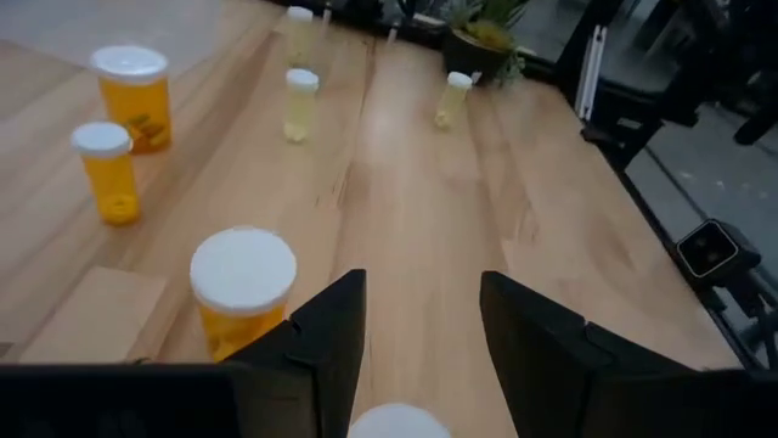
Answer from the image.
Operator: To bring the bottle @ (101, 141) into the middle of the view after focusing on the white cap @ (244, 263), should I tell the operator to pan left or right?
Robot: Left.
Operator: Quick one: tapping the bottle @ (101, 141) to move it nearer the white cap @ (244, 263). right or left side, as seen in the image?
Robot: Left.
